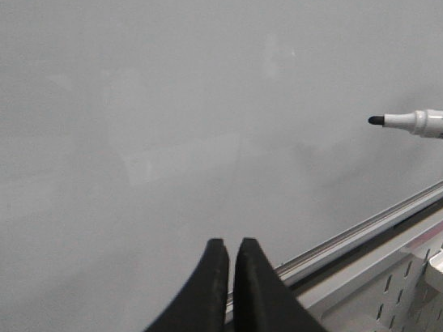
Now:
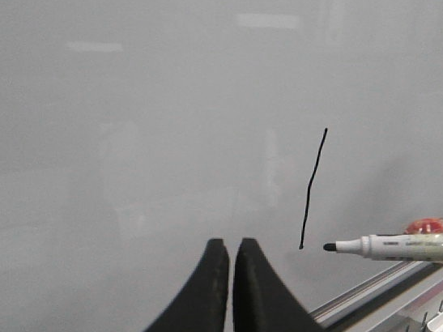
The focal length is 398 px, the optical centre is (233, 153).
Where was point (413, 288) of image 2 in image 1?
[416, 227]
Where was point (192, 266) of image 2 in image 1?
[200, 210]
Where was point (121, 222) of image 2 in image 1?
[129, 168]
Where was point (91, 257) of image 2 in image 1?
[102, 202]
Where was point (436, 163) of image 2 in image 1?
out of view
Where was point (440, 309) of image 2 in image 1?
[442, 246]
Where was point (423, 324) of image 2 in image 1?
[425, 260]
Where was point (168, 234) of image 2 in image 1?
[175, 179]
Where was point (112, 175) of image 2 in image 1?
[116, 122]
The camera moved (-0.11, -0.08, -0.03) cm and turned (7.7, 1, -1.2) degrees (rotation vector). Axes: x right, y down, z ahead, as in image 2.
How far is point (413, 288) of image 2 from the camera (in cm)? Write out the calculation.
Match in image 1: (416, 227)
Lens distortion: small
Corrected for the turn = (416, 227) rotated by (-7.7, -1, 1.2) degrees = (412, 287)
Shift in x = 412 - 413 = -1 px, too small to triangulate
Depth by eye: about 42.3 cm
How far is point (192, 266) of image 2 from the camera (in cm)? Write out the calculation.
Match in image 1: (200, 210)
Lens distortion: small
Corrected for the turn = (200, 210) rotated by (-7.7, -1, 1.2) degrees = (190, 265)
Shift in x = 190 - 192 = -2 px, too small to triangulate
Depth by eye: about 20.6 cm
